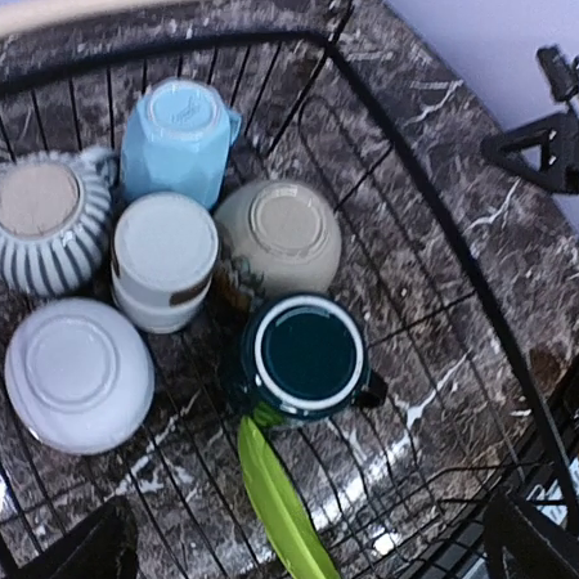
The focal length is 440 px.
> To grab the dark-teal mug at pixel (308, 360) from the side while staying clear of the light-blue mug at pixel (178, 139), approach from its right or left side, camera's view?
Right.
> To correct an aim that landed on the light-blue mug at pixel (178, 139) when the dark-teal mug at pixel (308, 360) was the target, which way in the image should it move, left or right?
Right.
